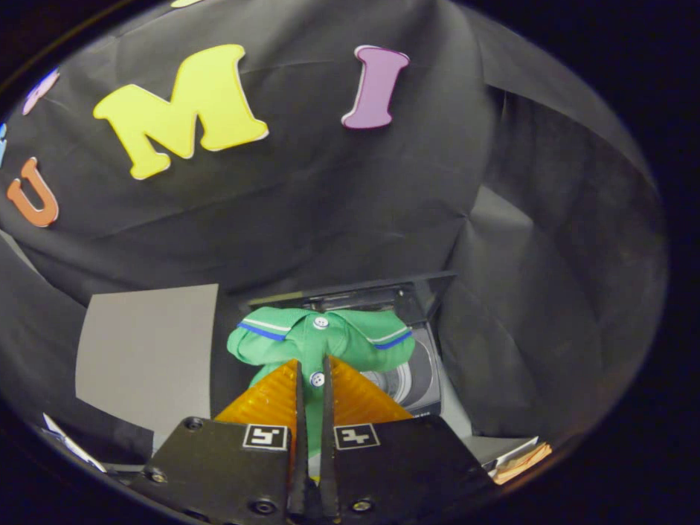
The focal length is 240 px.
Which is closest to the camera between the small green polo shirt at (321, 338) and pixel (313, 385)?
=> pixel (313, 385)
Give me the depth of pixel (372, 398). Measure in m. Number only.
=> 0.08
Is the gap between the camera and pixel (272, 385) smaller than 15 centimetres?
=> yes
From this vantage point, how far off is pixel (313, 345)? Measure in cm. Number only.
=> 12
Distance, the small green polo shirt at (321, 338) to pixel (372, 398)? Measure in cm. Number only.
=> 5
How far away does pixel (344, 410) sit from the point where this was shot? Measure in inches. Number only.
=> 3
